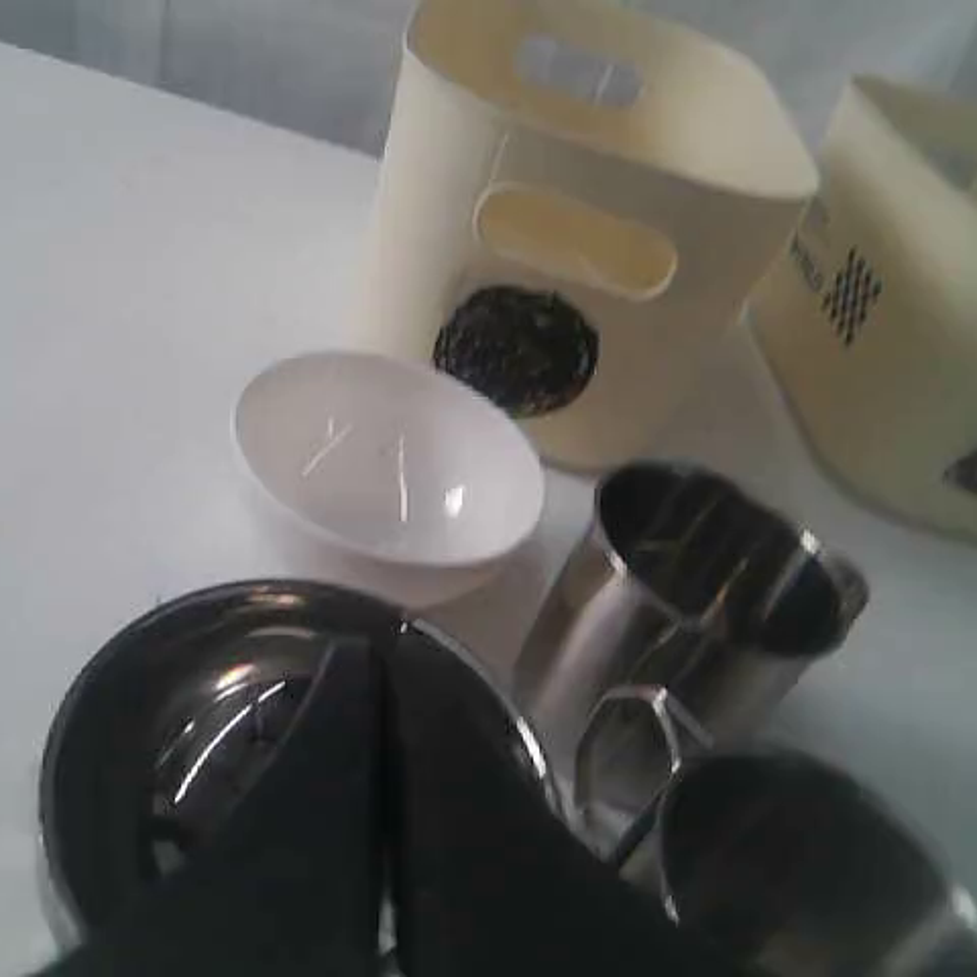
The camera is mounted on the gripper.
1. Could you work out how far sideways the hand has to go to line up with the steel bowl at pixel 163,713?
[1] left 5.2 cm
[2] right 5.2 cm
[1] left 5.2 cm
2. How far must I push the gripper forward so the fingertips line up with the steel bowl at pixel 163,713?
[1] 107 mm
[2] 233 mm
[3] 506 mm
[1] 107 mm
